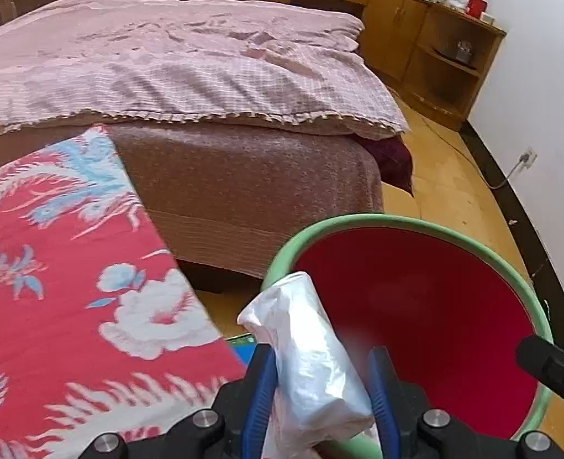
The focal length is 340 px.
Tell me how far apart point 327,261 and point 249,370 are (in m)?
0.207

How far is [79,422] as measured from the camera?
127 mm

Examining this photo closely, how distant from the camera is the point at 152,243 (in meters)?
0.221

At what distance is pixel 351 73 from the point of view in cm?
61.8

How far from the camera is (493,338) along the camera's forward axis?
0.274 metres

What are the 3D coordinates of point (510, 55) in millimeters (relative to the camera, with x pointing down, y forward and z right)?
(-1064, 1445, 1253)

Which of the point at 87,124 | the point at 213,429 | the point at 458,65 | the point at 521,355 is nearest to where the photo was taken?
the point at 213,429

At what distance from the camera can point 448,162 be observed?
1.639m

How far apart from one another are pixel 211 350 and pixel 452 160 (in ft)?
6.027

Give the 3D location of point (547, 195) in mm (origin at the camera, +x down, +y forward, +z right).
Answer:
(-173, 1071, 1063)

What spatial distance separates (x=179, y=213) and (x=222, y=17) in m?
1.031

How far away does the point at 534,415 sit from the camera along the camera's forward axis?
163mm

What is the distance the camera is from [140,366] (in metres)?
0.156

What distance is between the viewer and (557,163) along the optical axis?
102.5cm

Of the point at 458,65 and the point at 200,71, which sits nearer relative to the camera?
the point at 200,71

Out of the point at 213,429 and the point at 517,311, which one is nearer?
the point at 213,429

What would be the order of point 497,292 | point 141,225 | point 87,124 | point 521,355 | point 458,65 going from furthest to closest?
point 458,65
point 87,124
point 497,292
point 141,225
point 521,355

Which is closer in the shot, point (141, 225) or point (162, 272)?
point (162, 272)

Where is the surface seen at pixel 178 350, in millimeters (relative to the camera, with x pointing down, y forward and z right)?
(62, 167, -56)

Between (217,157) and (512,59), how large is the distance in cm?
182.6

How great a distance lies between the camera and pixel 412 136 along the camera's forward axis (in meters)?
1.781

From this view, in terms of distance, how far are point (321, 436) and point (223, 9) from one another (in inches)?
68.04
